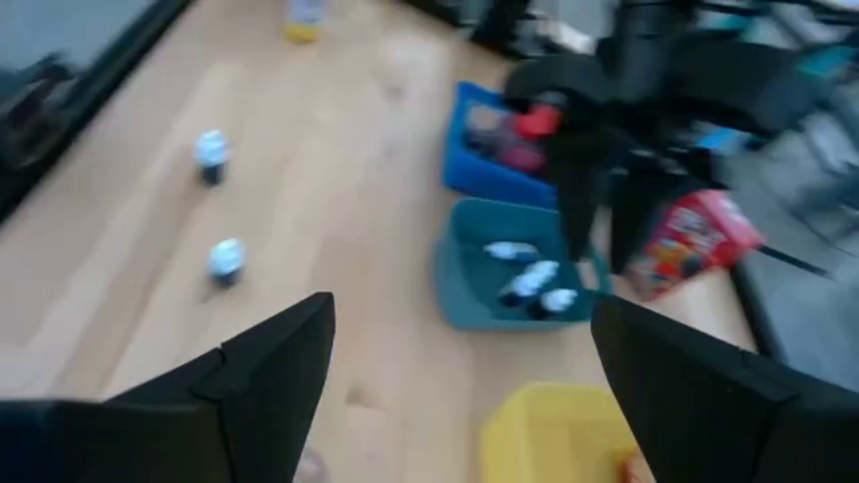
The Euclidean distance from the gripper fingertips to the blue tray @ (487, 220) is eleven inches.
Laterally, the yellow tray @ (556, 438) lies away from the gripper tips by four inches right.
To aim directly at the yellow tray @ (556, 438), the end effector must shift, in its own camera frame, down.
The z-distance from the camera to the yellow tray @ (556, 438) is fourteen inches.
